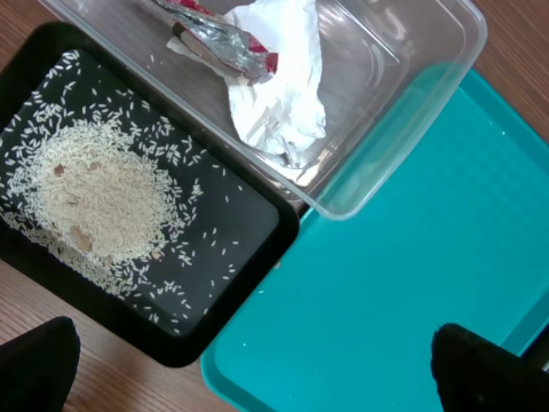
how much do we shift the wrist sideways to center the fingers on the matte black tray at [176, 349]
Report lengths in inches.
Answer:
left 3.2 in
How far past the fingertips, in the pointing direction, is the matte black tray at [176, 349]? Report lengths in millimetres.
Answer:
199 mm
